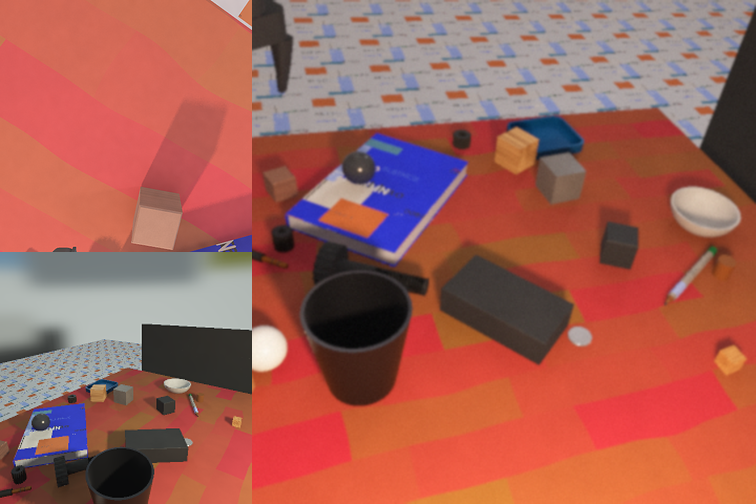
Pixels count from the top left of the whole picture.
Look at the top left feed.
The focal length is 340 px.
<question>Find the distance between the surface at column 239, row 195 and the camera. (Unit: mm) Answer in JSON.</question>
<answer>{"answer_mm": 240}</answer>
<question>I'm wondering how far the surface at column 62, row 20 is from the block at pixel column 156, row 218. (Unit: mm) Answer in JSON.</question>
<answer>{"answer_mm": 137}</answer>
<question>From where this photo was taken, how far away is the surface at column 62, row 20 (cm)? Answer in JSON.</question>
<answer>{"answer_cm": 21.6}</answer>
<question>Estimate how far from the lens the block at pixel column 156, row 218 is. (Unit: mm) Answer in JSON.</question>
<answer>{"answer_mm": 218}</answer>
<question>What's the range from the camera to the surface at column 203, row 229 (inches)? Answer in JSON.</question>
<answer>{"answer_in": 9.8}</answer>
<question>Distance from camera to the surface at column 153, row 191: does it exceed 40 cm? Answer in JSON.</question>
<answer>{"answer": false}</answer>
